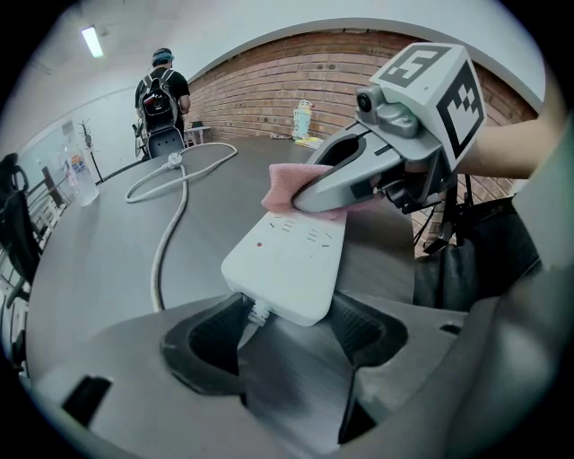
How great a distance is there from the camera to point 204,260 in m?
0.125

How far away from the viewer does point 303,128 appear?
629mm

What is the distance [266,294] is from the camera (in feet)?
0.275

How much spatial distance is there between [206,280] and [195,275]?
13 mm

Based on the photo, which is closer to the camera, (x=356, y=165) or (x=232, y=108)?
(x=356, y=165)

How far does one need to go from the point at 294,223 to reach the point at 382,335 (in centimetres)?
11.2

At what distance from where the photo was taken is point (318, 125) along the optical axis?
0.675 meters

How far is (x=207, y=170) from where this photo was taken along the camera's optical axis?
0.279m

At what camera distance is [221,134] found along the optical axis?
1287mm

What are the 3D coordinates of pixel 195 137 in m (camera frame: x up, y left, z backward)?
(1.152, 1.165, -1.346)

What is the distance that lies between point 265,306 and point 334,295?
0.050 m

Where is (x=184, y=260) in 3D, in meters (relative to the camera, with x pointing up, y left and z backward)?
(-0.035, 0.109, -0.121)

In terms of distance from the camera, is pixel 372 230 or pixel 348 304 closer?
pixel 348 304

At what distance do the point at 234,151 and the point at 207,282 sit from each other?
0.447 m

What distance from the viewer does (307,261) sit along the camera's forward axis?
10.5cm

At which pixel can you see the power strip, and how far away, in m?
[288,255], 0.108 m

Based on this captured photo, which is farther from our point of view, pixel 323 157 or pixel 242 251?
pixel 323 157

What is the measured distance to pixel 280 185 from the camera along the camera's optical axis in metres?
0.119
